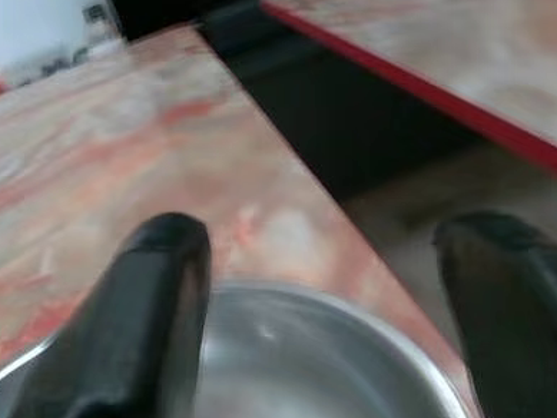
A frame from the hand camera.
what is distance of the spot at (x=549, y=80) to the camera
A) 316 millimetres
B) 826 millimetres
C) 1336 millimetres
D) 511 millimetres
A)

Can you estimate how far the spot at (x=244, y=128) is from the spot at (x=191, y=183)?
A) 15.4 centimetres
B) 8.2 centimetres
B)

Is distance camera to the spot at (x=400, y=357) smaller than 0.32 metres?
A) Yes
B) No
A)

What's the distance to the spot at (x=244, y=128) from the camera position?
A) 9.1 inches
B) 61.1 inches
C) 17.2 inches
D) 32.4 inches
C)

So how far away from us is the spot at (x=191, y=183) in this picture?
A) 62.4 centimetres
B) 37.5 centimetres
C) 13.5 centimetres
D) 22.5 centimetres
B)

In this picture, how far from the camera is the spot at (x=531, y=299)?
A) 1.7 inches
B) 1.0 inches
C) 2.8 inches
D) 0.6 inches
C)

